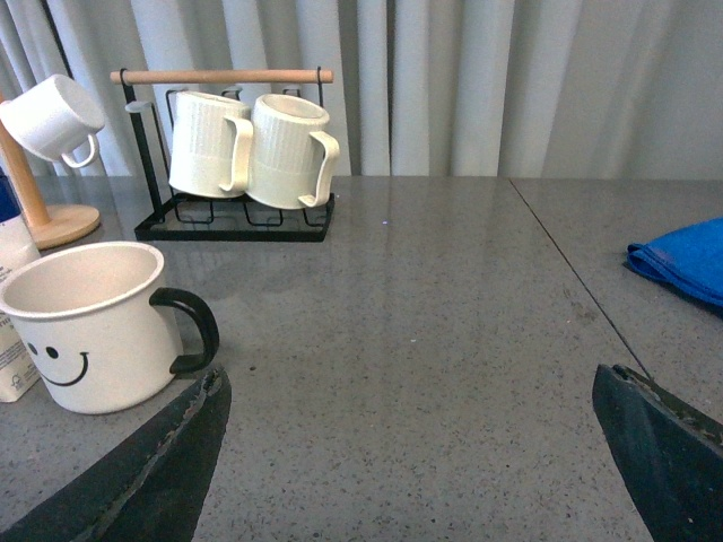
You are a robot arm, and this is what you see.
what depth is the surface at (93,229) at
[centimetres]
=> 56.6
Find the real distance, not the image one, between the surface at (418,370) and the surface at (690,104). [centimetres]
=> 65.7
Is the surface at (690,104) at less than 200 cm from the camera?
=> Yes
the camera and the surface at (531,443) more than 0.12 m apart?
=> Yes
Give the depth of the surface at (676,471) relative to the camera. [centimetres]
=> 7.7
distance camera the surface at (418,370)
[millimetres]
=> 330
